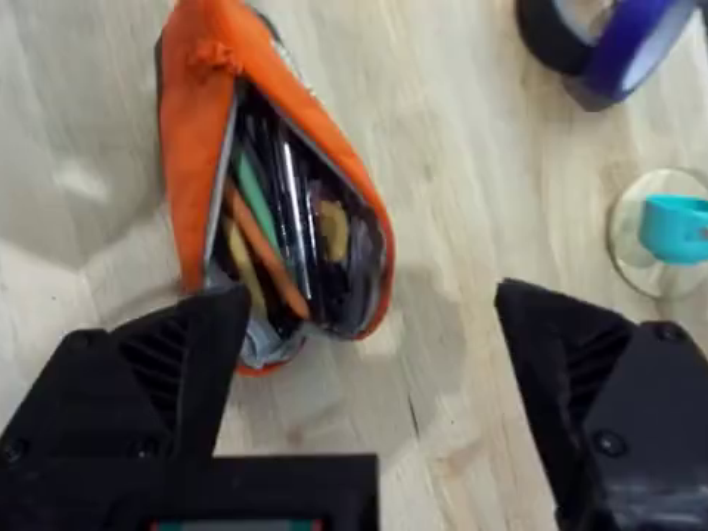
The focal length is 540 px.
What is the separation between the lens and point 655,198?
364 millimetres

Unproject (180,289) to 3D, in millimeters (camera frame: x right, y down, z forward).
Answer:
(-113, 16, 357)

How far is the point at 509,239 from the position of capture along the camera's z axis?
399 millimetres

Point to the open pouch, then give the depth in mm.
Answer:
[267,207], 337 mm

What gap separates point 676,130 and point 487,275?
19.9cm

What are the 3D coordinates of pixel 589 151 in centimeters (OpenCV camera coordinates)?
(18.2, -8.8, 41.0)

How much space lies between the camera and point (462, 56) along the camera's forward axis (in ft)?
1.28

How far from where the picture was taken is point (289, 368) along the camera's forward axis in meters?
0.37

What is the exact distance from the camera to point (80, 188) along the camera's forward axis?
345 mm

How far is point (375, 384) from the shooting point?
0.38 meters

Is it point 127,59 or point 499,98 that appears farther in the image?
point 499,98

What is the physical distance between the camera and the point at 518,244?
0.40 meters

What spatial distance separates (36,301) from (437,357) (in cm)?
26.6

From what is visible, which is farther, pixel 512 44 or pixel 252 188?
pixel 512 44

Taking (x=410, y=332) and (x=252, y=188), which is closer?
(x=252, y=188)

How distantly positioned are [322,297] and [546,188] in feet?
0.64

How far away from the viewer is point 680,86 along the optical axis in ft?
1.39

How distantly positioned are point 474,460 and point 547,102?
274 mm
